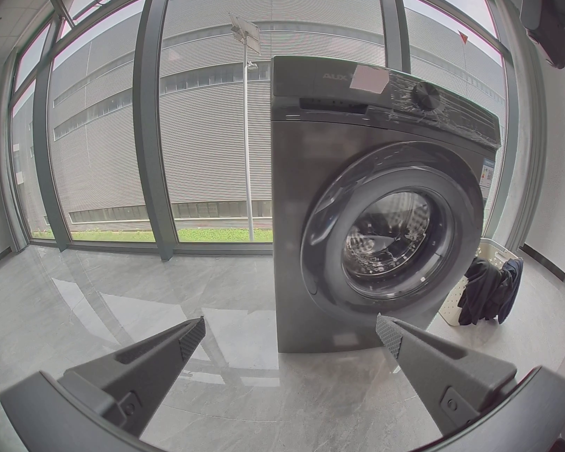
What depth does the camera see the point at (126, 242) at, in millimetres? 1238 millimetres.
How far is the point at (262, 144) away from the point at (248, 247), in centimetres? 66.3 centimetres.
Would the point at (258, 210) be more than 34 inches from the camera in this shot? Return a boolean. True
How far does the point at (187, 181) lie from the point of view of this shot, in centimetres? 109.0 centimetres.
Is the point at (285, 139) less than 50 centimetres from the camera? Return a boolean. True
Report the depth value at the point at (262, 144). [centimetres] 100.7 centimetres.
